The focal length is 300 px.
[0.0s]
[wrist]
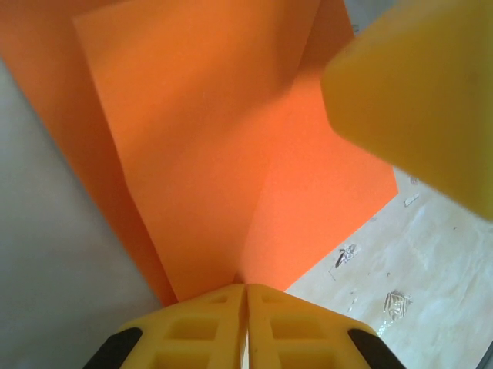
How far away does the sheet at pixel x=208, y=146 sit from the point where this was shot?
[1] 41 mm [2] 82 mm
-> 2
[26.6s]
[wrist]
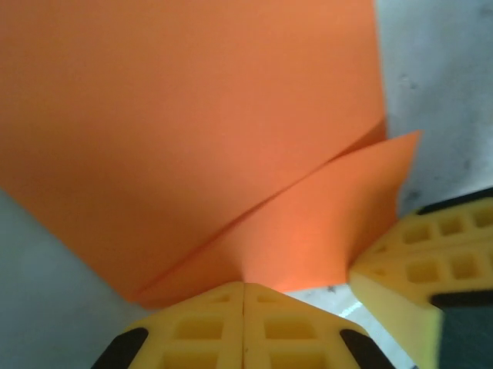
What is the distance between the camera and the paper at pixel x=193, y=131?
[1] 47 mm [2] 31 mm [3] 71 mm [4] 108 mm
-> 3
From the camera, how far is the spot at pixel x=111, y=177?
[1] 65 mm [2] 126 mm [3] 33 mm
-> 1
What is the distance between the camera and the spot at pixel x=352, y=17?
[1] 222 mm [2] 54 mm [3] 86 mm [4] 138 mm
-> 3
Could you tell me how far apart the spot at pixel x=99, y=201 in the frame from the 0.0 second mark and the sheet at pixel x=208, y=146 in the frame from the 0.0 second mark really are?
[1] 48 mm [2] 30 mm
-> 2
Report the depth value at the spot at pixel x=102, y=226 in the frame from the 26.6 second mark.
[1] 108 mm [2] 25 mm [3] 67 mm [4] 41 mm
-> 3
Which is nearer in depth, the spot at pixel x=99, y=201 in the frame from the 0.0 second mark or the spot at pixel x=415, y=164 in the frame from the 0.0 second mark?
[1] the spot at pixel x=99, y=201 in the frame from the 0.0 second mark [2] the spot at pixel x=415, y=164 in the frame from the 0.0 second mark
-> 2
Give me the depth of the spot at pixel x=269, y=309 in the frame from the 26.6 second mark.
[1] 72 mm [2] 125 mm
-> 1
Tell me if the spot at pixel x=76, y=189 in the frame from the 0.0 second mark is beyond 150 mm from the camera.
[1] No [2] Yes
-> 1
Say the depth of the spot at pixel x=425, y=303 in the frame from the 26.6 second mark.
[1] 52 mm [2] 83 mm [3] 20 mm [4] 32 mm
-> 2
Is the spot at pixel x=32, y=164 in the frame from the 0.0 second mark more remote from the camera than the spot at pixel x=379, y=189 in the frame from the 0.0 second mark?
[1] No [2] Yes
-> 1
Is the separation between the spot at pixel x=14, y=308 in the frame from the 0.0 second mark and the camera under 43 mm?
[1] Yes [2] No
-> 2
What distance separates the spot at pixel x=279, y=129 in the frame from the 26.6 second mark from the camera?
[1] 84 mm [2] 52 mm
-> 1
